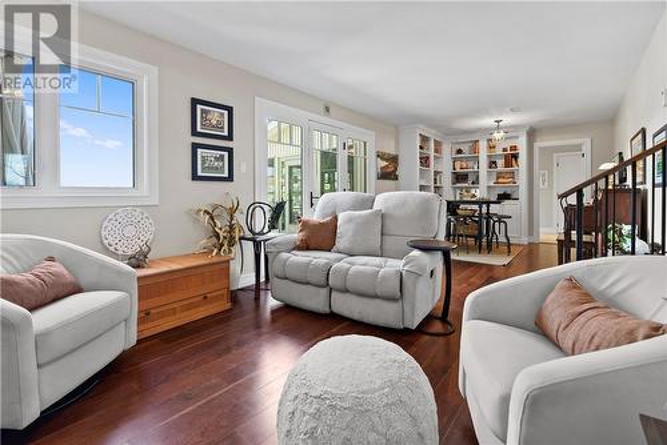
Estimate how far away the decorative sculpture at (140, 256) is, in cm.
273.8
